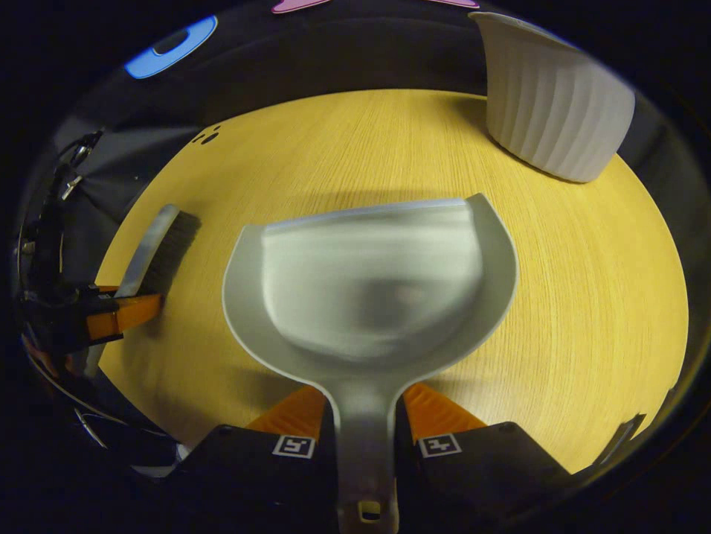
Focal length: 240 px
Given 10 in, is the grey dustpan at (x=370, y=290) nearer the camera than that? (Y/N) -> Y
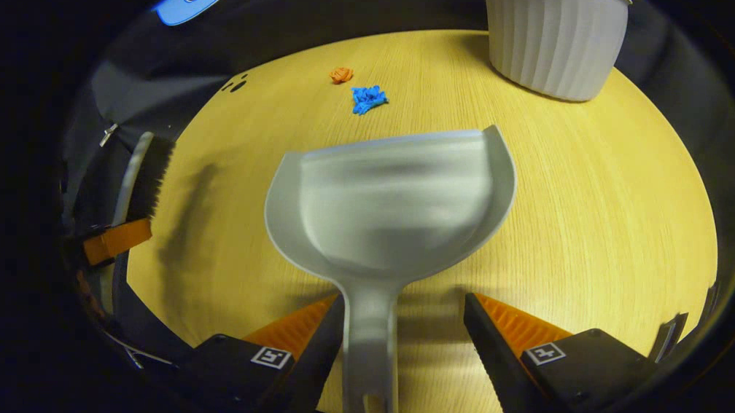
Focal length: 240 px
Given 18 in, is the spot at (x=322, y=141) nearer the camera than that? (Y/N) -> Y
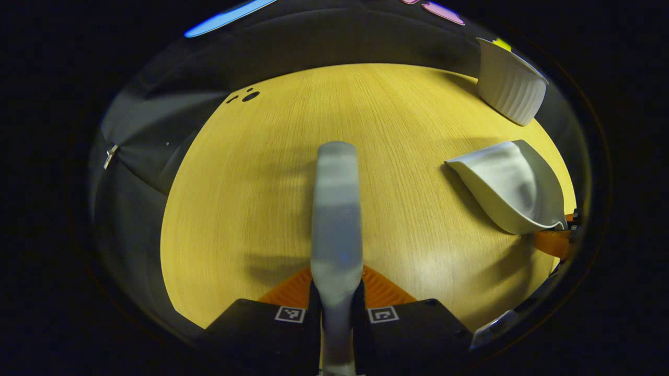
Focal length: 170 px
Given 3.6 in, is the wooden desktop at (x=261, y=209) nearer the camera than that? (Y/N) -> N
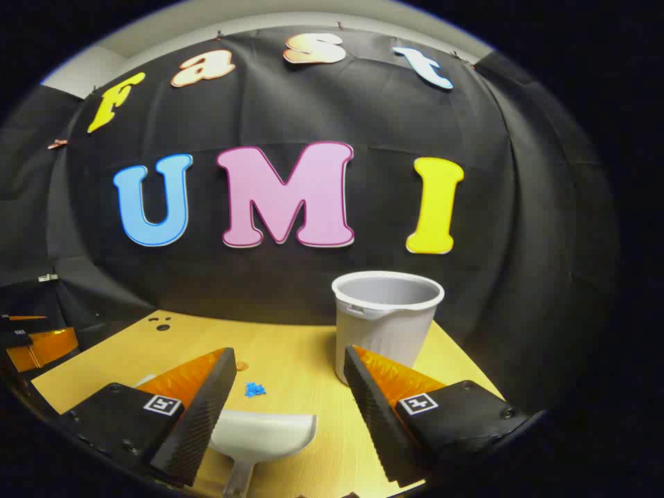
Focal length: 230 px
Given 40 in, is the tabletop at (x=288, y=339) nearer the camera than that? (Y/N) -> Y
